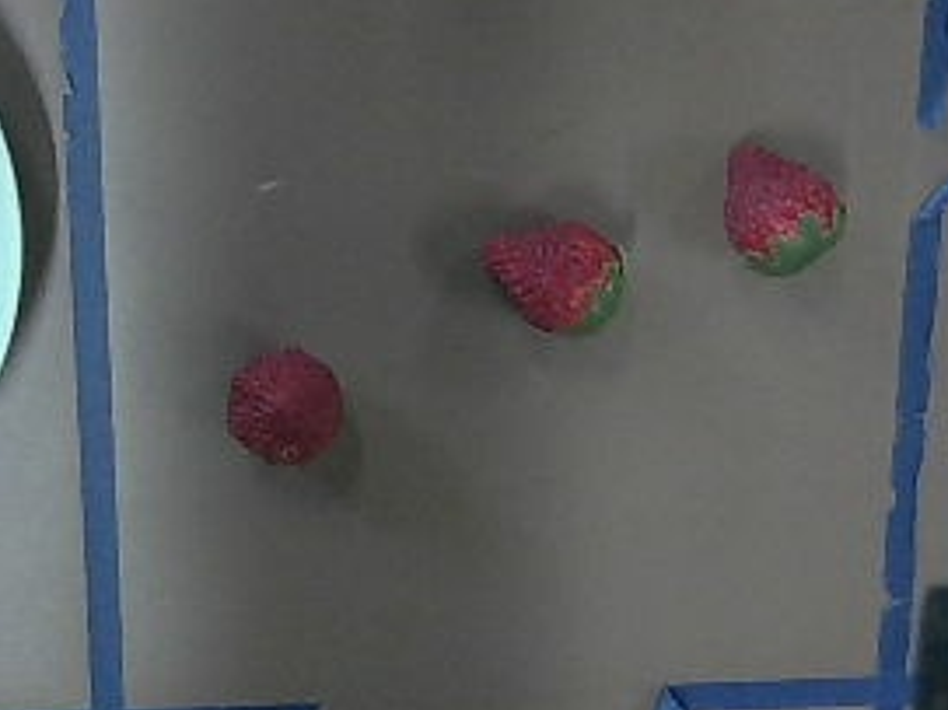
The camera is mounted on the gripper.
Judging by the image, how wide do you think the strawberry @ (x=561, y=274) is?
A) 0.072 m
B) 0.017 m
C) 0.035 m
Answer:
C
